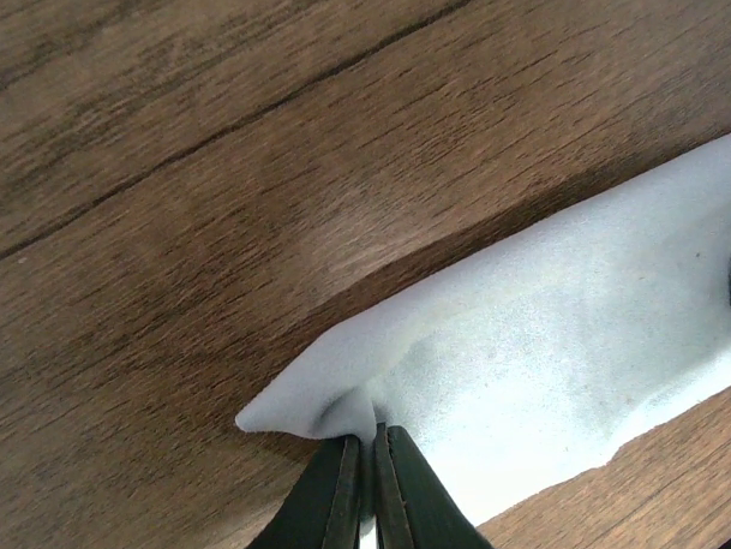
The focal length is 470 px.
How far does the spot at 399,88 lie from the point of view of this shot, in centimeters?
8.0 cm
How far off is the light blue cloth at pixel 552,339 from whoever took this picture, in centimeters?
10.1 cm
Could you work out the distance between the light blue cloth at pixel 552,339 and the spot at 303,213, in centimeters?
6.0 cm
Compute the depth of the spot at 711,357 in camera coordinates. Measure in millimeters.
117 mm
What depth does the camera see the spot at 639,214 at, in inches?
3.9 in
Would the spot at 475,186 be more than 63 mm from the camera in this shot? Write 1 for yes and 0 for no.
1
